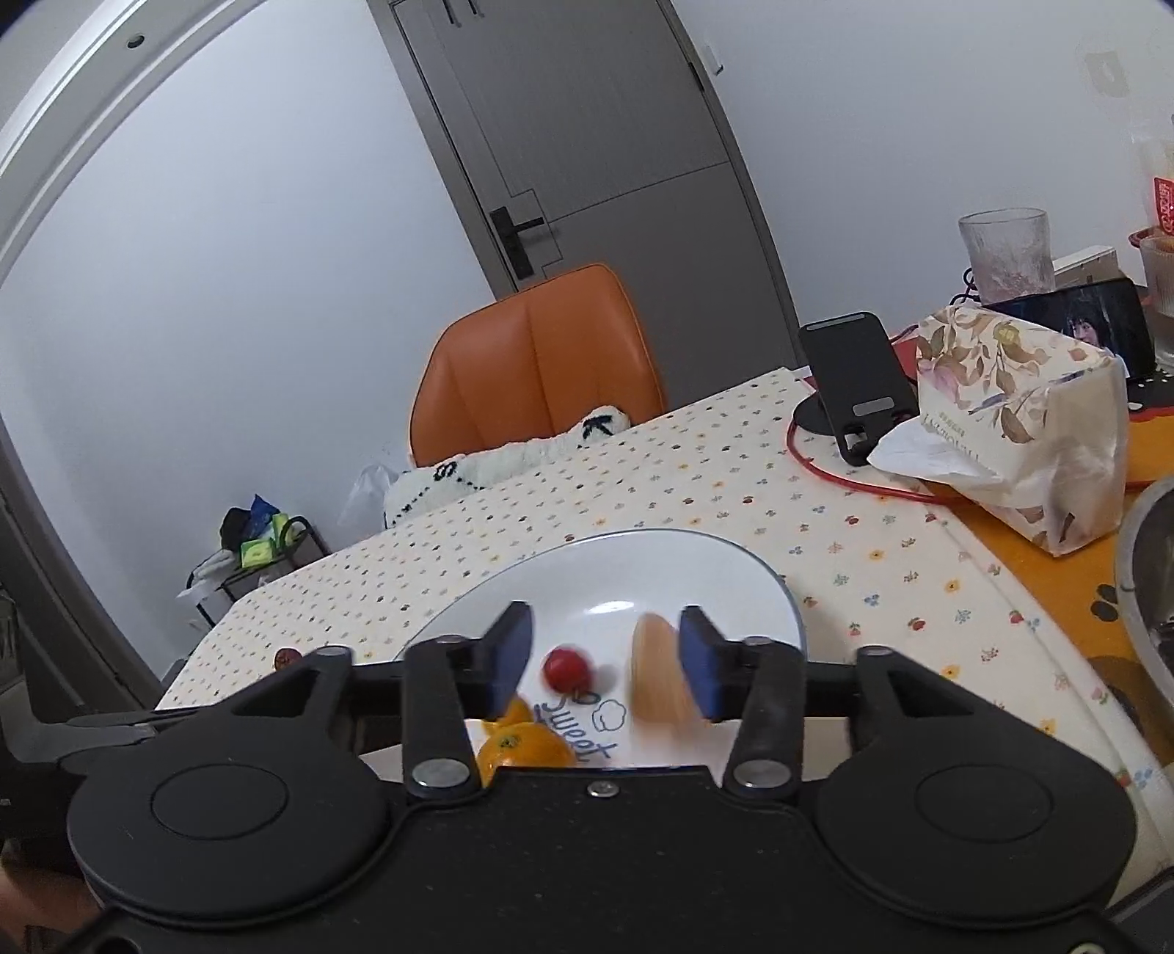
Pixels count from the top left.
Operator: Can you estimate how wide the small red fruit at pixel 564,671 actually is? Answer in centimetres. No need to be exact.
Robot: Edge to edge, the small red fruit at pixel 564,671 spans 2 centimetres.
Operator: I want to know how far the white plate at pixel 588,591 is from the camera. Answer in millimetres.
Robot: The distance between the lens and the white plate at pixel 588,591 is 284 millimetres.
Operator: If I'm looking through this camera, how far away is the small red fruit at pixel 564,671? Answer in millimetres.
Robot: Seen from the camera, the small red fruit at pixel 564,671 lies at a depth of 233 millimetres.
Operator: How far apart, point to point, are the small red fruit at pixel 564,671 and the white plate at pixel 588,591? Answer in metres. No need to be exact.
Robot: The real-world distance between the small red fruit at pixel 564,671 and the white plate at pixel 588,591 is approximately 0.06 metres.
